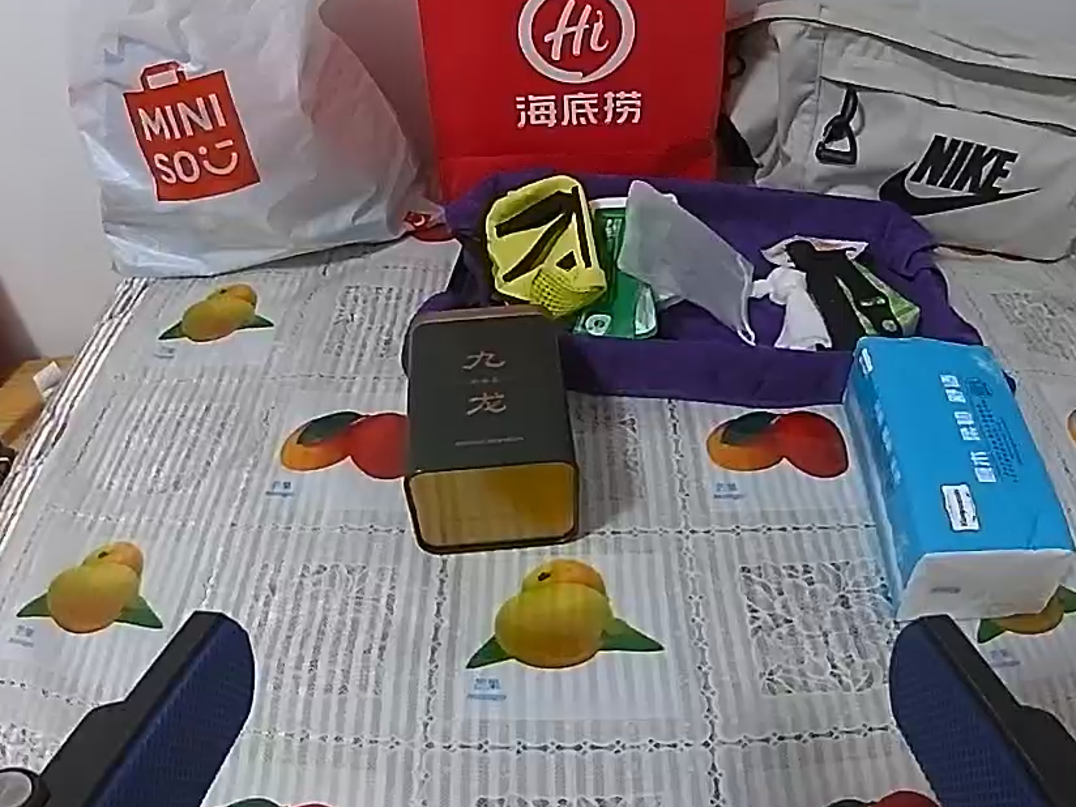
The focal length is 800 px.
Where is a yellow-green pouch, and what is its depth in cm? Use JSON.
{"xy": [541, 255], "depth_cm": 51.0}
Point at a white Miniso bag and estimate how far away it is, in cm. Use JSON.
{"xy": [208, 65], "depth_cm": 45.0}
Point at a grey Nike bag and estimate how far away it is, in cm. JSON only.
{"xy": [926, 131], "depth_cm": 56.1}
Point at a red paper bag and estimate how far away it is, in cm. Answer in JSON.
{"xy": [573, 26], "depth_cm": 54.6}
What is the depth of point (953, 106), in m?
0.558
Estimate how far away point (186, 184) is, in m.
0.508
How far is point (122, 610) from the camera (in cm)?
36.0
